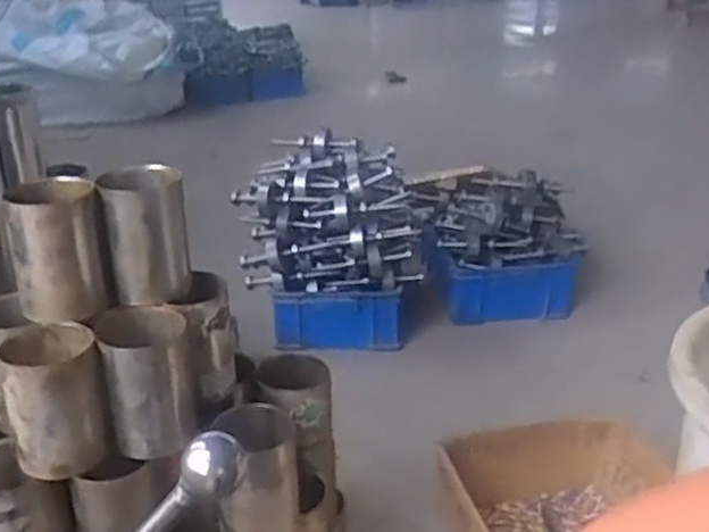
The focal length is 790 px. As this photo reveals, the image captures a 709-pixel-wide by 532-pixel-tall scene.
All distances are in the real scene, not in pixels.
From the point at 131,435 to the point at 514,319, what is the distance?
3.878 ft

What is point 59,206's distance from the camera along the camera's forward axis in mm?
775

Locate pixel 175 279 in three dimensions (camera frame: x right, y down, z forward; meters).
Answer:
(-0.199, 0.014, 0.867)

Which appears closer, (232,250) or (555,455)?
(555,455)

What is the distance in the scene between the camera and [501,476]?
1269 mm

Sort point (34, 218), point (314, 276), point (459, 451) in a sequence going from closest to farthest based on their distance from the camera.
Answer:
1. point (34, 218)
2. point (459, 451)
3. point (314, 276)

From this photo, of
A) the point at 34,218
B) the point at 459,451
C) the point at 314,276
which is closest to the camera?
the point at 34,218

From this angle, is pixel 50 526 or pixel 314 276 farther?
pixel 314 276

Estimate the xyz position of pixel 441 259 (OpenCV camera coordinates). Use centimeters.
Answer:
(20.3, -1.5, 185.8)

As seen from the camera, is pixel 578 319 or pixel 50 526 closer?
pixel 50 526

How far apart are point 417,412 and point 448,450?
53.6 centimetres

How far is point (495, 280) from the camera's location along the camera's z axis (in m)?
1.799

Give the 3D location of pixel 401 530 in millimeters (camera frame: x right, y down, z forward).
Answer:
(69, 389, 1167)

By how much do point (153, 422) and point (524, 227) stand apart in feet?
4.059

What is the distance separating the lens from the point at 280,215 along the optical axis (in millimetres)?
1705

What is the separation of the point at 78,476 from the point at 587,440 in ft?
2.694

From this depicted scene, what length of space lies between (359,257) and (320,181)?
0.185 m

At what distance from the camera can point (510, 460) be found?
4.150 feet

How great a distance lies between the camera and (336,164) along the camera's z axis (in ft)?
5.769

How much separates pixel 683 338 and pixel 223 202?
110.0 cm

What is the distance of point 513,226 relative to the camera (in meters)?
1.838

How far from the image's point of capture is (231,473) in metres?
0.345

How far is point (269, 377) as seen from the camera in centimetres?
98.6
